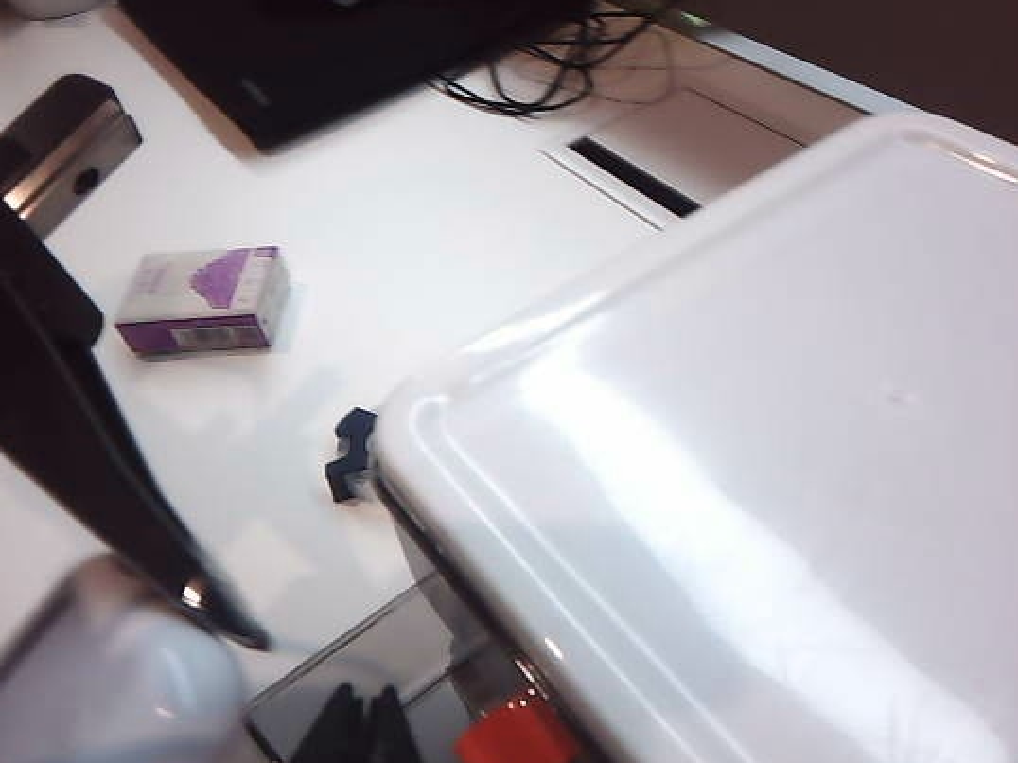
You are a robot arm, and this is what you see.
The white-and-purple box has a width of 5.3 cm.
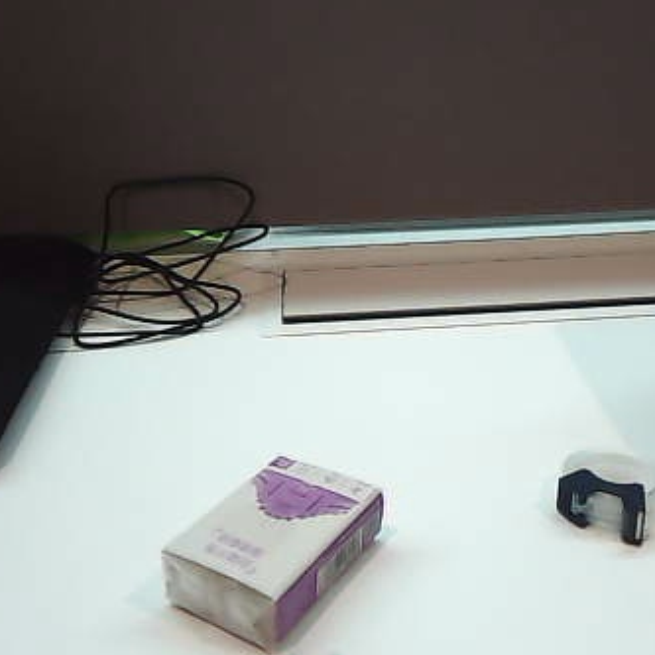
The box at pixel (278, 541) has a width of 5.4 cm.
